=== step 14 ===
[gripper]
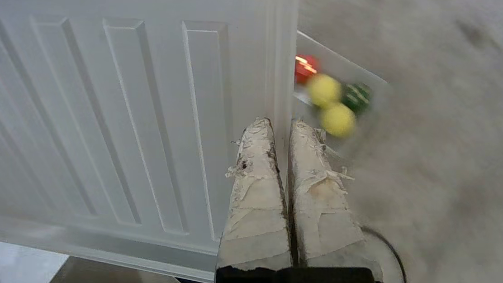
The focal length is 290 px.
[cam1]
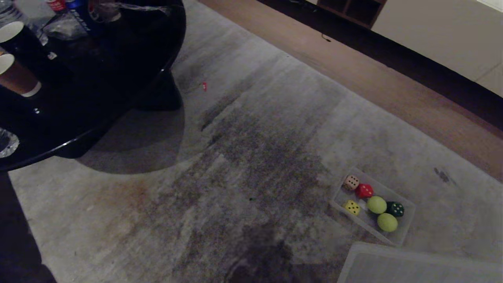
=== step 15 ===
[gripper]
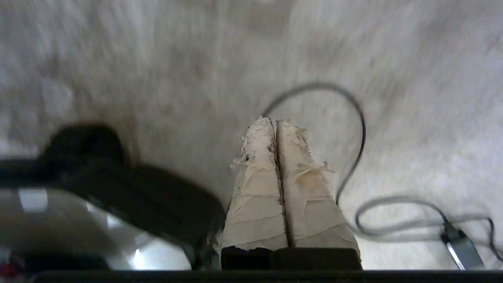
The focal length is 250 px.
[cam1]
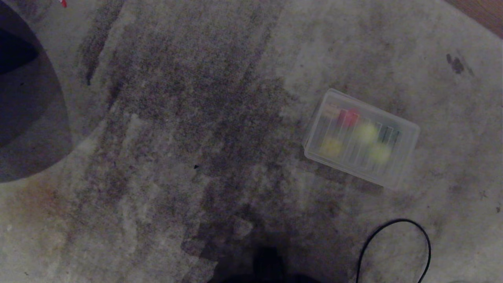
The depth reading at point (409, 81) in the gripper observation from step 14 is 63 cm.
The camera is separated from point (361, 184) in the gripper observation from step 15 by 51 cm.
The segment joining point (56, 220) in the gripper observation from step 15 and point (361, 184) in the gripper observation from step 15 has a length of 50 cm.
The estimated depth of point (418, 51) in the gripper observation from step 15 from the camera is 41 cm.
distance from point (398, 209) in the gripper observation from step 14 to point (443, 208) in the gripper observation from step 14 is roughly 9 cm
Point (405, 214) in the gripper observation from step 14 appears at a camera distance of 58 cm.
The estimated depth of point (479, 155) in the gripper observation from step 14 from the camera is 59 cm.
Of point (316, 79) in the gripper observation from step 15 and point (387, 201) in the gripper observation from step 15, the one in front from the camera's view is point (316, 79) in the gripper observation from step 15.
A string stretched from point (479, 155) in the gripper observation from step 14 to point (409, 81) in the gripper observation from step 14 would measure 21 cm.
